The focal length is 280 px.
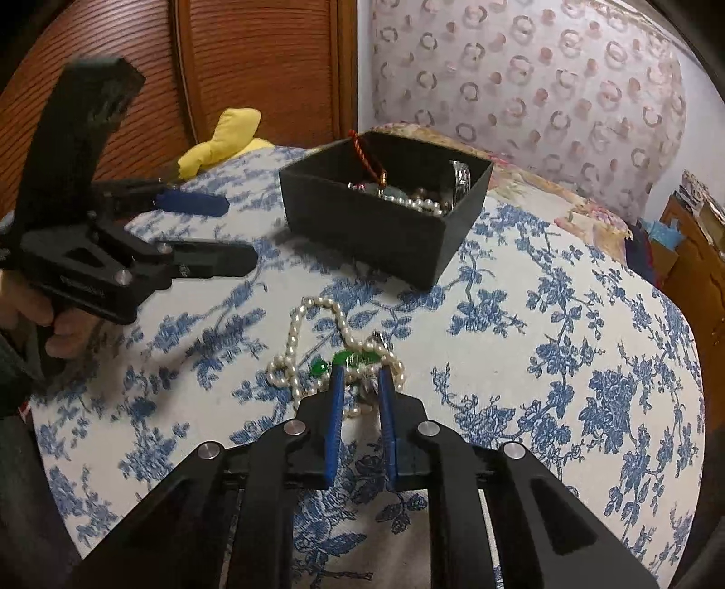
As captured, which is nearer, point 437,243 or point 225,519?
point 225,519

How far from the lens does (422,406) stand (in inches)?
3.54

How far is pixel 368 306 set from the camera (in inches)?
6.75

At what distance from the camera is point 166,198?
157 mm

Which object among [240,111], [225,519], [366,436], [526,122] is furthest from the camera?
[526,122]

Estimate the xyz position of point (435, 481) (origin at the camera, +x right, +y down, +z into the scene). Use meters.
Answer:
(0.018, 0.044, 0.058)

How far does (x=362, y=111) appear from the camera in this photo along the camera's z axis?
1.869m

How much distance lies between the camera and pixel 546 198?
87.6cm

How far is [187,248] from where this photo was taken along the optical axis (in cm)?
10.7

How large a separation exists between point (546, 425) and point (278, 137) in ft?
3.852

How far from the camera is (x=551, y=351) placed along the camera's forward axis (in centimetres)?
14.5

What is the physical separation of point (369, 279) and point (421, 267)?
0.038 meters

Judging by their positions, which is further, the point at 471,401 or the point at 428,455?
the point at 471,401

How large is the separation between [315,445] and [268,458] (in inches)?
0.60

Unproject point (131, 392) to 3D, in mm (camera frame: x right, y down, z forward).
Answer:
(-149, 56, 129)

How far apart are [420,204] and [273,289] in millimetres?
127

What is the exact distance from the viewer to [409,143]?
231 mm
